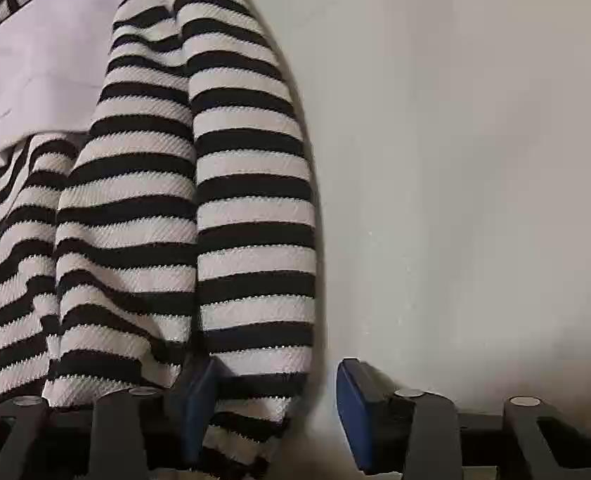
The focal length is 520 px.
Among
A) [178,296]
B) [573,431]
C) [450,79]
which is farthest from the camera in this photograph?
[450,79]

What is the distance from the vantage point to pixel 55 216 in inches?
7.39

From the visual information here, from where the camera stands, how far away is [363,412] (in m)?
0.098

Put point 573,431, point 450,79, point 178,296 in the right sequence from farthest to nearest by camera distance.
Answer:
1. point 450,79
2. point 178,296
3. point 573,431

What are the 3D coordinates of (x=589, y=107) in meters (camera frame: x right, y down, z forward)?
(0.119, -0.054, 0.183)

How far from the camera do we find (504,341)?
16.6 cm

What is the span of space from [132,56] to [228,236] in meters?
0.093

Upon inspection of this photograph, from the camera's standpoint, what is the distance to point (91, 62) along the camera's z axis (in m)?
0.219

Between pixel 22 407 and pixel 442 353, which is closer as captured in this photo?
pixel 22 407

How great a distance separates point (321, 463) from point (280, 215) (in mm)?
85

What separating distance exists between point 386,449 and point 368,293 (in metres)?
0.092

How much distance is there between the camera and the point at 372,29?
211mm

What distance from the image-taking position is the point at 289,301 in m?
0.166

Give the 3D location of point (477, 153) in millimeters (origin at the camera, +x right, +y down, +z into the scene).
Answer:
(68, -33, 187)

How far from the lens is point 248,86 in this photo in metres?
0.187

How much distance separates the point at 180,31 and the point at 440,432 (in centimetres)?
18.1

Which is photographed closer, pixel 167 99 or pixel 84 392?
pixel 84 392

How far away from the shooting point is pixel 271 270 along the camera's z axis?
168mm

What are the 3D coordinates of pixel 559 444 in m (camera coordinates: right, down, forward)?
(0.046, 0.035, 0.078)

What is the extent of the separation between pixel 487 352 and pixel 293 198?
0.085 metres

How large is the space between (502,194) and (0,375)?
19.5 centimetres

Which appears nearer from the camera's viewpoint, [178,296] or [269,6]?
[178,296]

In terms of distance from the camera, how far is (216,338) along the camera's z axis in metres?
0.163
